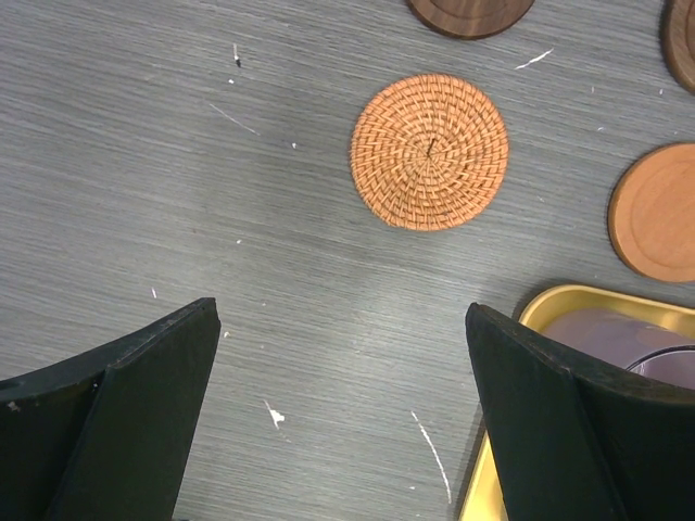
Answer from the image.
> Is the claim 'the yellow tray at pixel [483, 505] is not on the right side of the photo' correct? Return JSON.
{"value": "no"}
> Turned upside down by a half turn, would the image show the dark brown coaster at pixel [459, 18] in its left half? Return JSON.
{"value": "yes"}
